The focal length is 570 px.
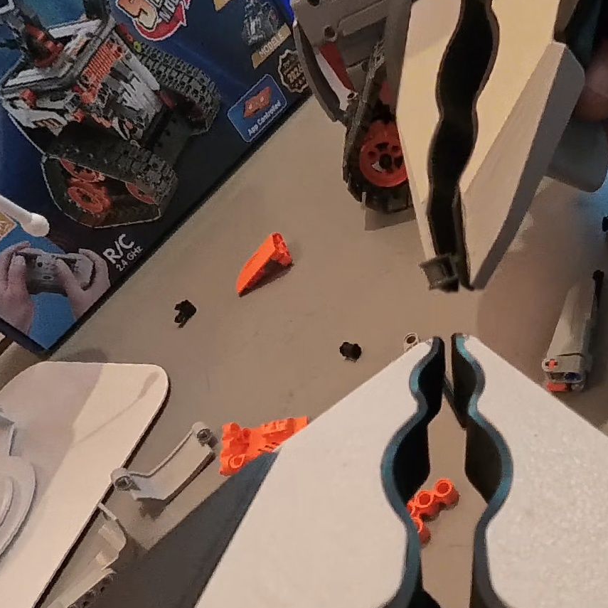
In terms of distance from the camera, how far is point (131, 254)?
1.573ft

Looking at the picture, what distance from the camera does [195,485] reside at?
285mm

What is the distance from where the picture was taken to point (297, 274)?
364mm

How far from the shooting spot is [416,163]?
180 mm

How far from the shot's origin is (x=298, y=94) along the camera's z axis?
0.537 m

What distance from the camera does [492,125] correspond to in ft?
0.513

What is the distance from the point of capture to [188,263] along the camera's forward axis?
44.9 cm

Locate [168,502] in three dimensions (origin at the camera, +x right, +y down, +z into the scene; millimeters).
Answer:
(-62, 97, 287)

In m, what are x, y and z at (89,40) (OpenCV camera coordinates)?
(-0.126, -0.162, 0.449)

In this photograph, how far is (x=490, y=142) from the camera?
0.155 meters

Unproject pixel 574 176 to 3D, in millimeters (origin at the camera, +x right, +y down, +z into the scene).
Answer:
(85, -41, 175)

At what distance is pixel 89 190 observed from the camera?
0.459 metres
